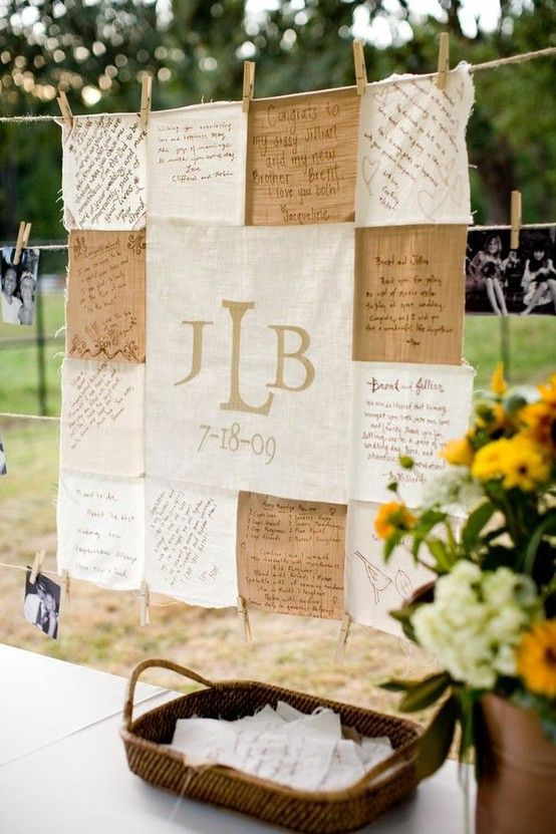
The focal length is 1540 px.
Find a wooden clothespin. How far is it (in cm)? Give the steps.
Pixel: (515, 219)
Endpoints: (514, 248), (516, 191)
Apparent size = √((516 − 514)² + (248 − 191)²) = 57 px
Real size ≈ 7.1 cm
Distance = focal length × real size ÷ apparent size = 1540 × 7.1 ÷ 57 = 191.8 cm
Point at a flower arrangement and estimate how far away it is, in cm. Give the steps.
Pixel: (484, 570)
Endpoints: (460, 757), (499, 365)
Apparent size = √((499 − 460)² + (757 − 365)²) = 394 px
Real size ≈ 40.6 cm
Distance = focal length × real size ÷ apparent size = 1540 × 40.6 ÷ 394 = 158.7 cm
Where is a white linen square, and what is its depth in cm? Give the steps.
Pixel: (250, 357)
Endpoints: (240, 229), (260, 492)
Apparent size = √((260 − 240)² + (492 − 229)²) = 264 px
Real size ≈ 36.8 cm
Distance = focal length × real size ÷ apparent size = 1540 × 36.8 ÷ 264 = 214.7 cm
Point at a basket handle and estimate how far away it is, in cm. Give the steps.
Pixel: (158, 665)
Endpoints: (125, 697), (186, 667)
Apparent size = √((186 − 125)² + (697 − 667)²) = 68 px
Real size ≈ 8.1 cm
Distance = focal length × real size ÷ apparent size = 1540 × 8.1 ÷ 68 = 183.4 cm
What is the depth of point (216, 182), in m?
2.159
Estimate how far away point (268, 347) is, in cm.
213.3
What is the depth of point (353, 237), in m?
2.053
